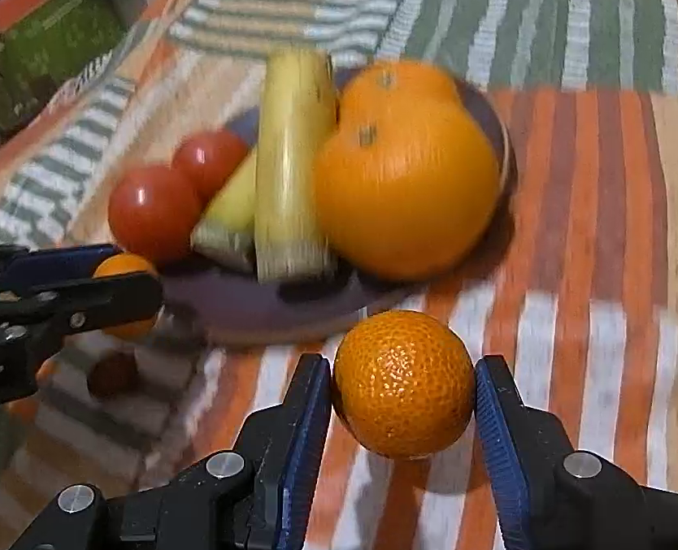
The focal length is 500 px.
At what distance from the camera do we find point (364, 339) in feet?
0.377

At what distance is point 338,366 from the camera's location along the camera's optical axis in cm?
11.7

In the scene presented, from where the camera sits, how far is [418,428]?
103 mm

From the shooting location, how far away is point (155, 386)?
0.211 meters

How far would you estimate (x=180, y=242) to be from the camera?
23.0 cm

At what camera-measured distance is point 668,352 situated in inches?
5.27

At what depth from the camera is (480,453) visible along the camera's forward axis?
0.492ft

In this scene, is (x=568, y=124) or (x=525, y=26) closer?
(x=568, y=124)

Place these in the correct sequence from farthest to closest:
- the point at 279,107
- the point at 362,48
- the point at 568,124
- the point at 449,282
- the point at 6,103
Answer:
the point at 6,103 → the point at 362,48 → the point at 568,124 → the point at 279,107 → the point at 449,282

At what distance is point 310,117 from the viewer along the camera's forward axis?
20.2cm

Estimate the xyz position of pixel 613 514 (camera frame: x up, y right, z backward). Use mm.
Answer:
(-36, 39, -59)

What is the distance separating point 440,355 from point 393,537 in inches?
2.74

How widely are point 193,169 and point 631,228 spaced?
0.672 ft

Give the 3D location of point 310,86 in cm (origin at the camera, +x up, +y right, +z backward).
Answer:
(8.1, -1.4, -20.6)

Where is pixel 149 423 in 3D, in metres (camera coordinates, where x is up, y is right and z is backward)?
(-0.063, -0.081, -0.197)

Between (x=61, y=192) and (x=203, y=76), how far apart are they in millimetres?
151

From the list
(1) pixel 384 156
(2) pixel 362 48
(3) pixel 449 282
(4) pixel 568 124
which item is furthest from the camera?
(2) pixel 362 48

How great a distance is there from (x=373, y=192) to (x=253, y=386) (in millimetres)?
88

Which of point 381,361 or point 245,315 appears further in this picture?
point 245,315

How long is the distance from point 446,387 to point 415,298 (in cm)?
8.0

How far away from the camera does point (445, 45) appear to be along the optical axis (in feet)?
1.049

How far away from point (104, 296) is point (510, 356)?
140 mm

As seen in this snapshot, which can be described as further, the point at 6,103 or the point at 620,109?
the point at 6,103
